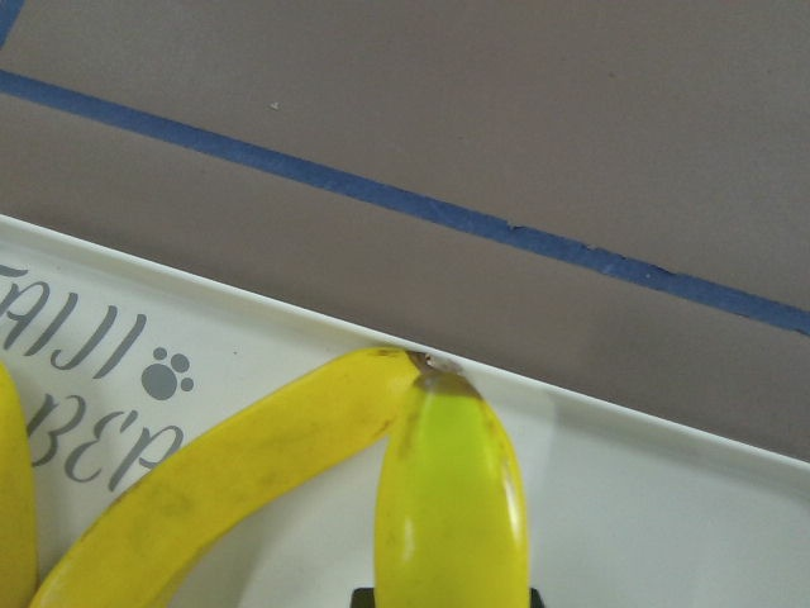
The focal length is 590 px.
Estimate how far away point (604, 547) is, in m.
0.21
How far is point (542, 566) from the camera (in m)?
0.21
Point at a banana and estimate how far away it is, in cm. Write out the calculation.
Position in the image: (451, 544)
Edge pixels: (379, 489), (522, 489)
Span in pixels = 522 - 379 = 143 px
True span ≈ 3.3 cm
Distance = focal length × true span / span in pixels = 590 × 3.3 / 143 = 13.6 cm
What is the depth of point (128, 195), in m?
0.24
